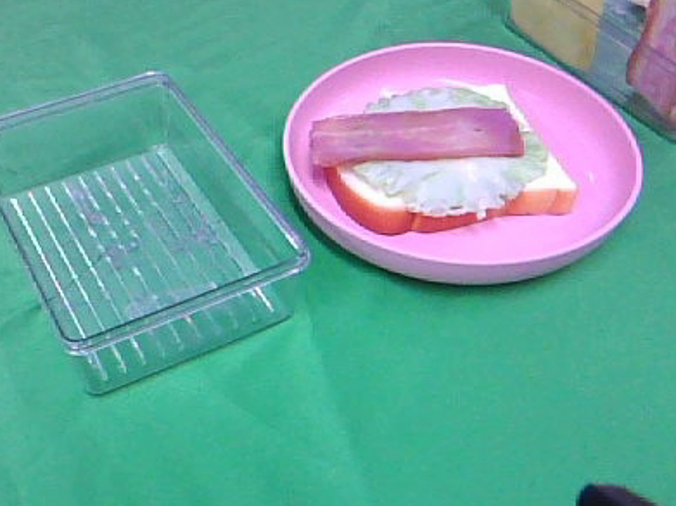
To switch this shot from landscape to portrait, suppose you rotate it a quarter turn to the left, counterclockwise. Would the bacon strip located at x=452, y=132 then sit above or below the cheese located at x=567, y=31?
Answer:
below
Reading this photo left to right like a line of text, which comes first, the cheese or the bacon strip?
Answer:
the bacon strip
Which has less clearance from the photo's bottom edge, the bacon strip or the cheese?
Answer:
the bacon strip
